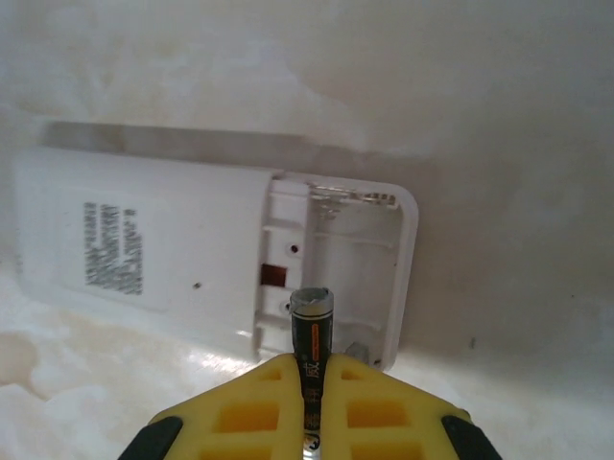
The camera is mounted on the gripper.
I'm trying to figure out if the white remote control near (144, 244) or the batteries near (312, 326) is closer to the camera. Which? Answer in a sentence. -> The batteries sit closer.
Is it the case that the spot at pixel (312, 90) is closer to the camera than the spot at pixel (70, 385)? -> Yes
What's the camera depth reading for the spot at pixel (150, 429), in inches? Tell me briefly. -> Maybe 2.4 inches.
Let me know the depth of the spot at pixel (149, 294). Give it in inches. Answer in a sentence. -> The depth is 4.2 inches.
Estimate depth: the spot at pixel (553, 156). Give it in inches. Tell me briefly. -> Depth: 3.5 inches.
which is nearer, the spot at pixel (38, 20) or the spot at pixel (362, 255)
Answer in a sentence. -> That's the spot at pixel (362, 255).
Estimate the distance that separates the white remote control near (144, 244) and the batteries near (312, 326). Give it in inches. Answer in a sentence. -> They're about 2.1 inches apart.
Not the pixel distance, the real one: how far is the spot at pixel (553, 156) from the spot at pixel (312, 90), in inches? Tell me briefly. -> Close to 2.5 inches.
